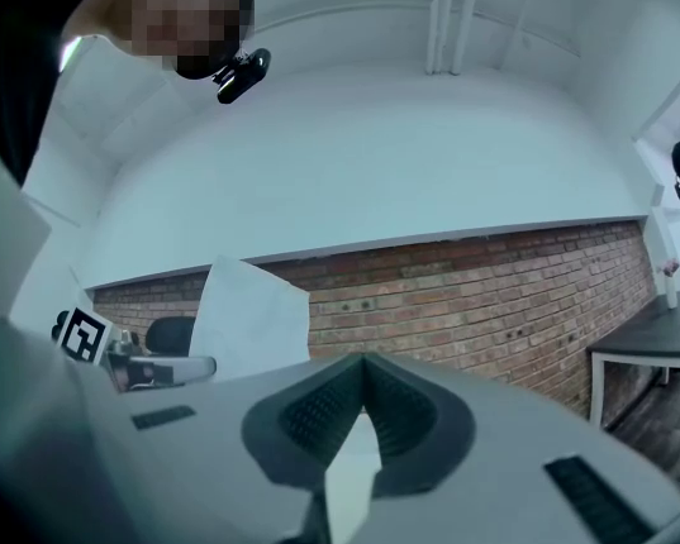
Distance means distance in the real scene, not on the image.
pixel (x=267, y=213) to pixel (x=207, y=141) dist:
40 inches
depth at the brick wall at (x=483, y=295):
28 inches
estimated depth of pixel (x=207, y=141):
44 inches
